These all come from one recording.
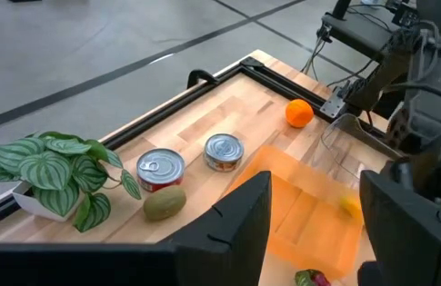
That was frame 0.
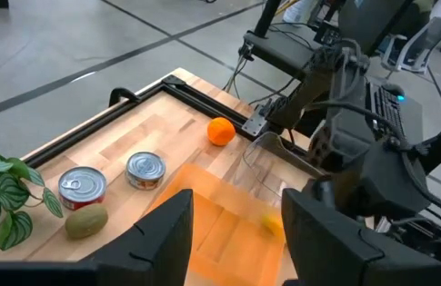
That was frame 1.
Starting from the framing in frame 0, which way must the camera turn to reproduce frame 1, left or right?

right

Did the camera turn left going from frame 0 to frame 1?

no

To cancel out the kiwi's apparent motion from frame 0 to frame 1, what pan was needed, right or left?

left

